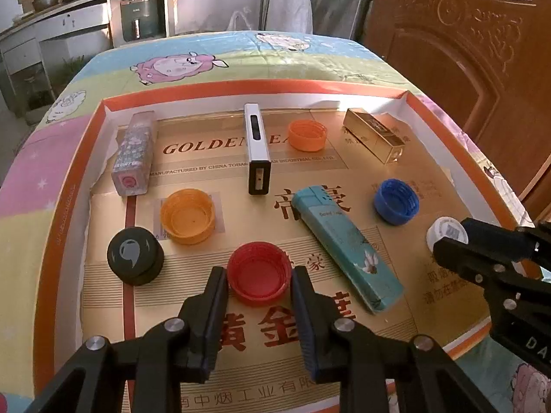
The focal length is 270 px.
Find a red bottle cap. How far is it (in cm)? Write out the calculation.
Position in the image: (259, 273)
Edges: (259, 241), (259, 306)
Size in pixels = 306 - 241 = 65 px
Real size ≈ 3.1 cm
Depth = focal length * real size / size in pixels = 270 * 3.1 / 65 = 12.9 cm
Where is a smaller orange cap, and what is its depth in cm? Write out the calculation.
Position in the image: (308, 135)
Edges: (287, 135), (327, 136)
Size in pixels = sqrt((327 - 287)^2 + (136 - 135)^2) = 40 px
Real size ≈ 3.0 cm
Depth = focal length * real size / size in pixels = 270 * 3.0 / 40 = 20.2 cm
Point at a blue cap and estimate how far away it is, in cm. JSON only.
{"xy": [396, 201], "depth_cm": 15.8}
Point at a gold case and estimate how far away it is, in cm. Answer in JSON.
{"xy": [374, 135], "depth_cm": 19.4}
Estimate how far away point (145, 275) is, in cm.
11.8
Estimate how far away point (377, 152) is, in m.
0.20
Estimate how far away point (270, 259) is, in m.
0.13
